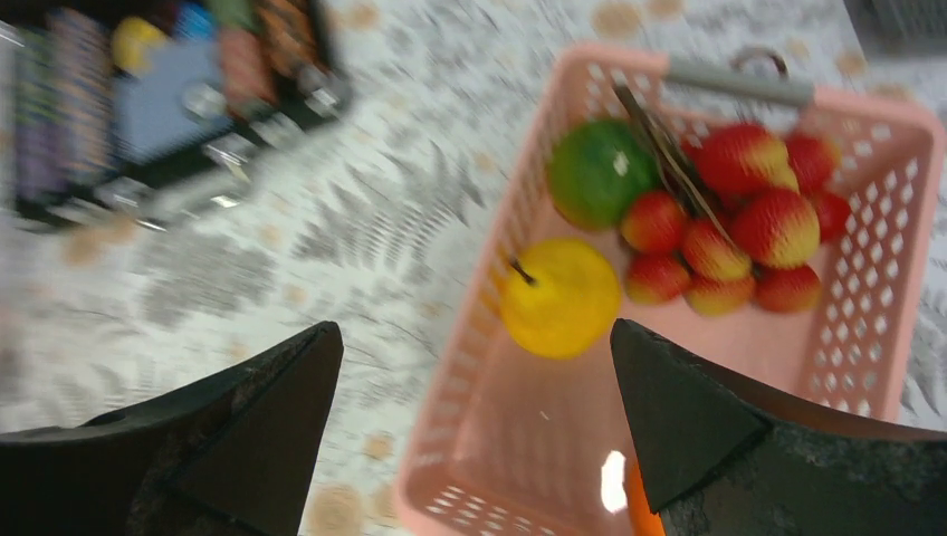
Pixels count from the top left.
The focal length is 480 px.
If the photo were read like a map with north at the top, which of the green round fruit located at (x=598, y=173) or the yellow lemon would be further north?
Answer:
The green round fruit
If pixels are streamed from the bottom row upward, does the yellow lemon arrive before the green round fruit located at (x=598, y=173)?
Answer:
Yes
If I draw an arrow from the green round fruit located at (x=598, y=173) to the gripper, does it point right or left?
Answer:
Left
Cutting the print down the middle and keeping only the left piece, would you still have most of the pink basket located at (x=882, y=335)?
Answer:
No
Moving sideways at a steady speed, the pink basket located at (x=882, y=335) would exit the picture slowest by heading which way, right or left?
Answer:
Left
